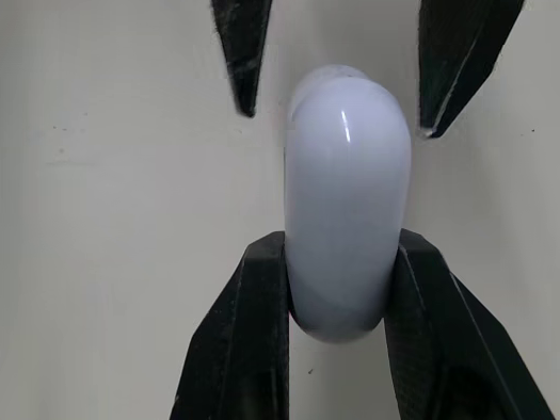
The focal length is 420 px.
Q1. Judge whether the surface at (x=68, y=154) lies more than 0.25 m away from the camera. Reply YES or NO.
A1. NO.

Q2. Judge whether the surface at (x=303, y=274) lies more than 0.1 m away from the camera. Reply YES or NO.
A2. NO.

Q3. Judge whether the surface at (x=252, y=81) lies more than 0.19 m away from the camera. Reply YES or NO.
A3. NO.

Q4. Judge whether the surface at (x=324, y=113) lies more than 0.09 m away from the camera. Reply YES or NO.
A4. NO.

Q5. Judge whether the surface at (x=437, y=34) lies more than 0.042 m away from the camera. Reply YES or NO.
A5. YES.

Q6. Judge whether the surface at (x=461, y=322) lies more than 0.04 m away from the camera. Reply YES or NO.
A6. YES.

